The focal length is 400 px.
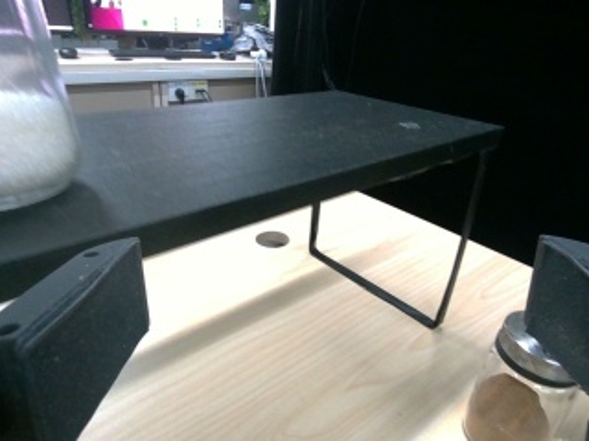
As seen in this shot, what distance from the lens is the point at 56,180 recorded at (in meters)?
0.16

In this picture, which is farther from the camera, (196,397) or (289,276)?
(289,276)

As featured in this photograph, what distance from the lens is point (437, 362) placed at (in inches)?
15.18

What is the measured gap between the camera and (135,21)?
70.39 inches

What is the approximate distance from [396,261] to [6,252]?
1.586 ft

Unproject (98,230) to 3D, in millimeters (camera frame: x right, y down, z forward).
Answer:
(-71, 4, 145)

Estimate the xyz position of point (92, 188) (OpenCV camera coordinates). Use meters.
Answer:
(-0.090, -0.014, 0.180)

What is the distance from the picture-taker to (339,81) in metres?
1.49

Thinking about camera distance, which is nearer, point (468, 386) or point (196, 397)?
point (196, 397)

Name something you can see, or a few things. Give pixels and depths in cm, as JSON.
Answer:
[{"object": "brown spice jar", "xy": [521, 394], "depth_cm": 26.6}]

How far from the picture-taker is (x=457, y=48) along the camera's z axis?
1.08 metres

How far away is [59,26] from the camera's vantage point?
166.1cm

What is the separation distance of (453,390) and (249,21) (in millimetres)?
2197

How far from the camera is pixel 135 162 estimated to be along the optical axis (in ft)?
0.70

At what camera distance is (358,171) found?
226 mm

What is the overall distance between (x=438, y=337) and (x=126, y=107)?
4.831 feet

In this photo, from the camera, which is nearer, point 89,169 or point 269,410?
point 89,169

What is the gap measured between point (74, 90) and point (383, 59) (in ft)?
3.51
